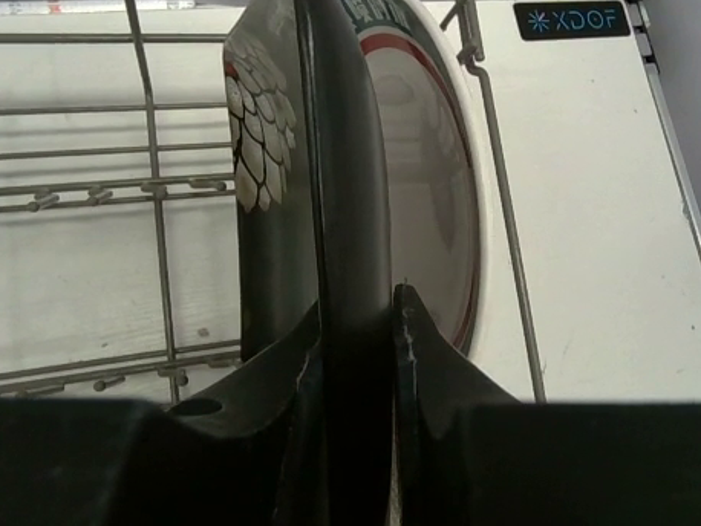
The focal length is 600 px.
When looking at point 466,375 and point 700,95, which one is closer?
point 466,375

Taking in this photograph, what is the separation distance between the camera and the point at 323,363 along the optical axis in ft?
0.326

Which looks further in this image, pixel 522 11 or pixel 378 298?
pixel 522 11

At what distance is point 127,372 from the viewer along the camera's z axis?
360mm

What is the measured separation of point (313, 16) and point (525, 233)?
0.354 meters

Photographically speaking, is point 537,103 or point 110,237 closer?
point 110,237

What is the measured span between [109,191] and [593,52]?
38.9 centimetres

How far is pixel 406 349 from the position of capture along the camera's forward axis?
0.100 meters

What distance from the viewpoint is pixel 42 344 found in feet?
1.166

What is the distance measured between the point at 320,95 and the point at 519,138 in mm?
374

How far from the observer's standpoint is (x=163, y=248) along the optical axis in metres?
0.377

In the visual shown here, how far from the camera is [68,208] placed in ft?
1.214

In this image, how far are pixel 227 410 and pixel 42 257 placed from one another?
13.11 inches

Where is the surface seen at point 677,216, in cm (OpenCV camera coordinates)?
(27.1, -3.8, 47.3)

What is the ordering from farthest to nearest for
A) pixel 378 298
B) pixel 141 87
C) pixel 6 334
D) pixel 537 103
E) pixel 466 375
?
pixel 537 103 → pixel 141 87 → pixel 6 334 → pixel 378 298 → pixel 466 375

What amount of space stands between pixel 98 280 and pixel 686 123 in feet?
1.617

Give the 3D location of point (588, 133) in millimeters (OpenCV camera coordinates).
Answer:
(192, -104, 466)

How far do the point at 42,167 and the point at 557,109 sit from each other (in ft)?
1.209

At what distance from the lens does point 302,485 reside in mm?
72

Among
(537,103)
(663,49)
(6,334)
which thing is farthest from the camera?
(663,49)

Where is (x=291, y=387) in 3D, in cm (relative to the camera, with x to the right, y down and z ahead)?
(-0.8, 1.7, 8.5)

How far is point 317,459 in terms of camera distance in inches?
3.36

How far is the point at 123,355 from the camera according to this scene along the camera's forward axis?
36.1 centimetres
